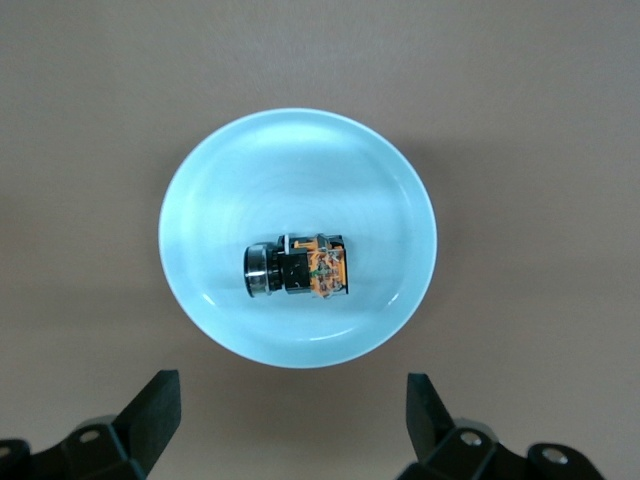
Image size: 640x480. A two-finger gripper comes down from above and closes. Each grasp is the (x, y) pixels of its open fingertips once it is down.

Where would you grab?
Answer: [[296, 295], [299, 220]]

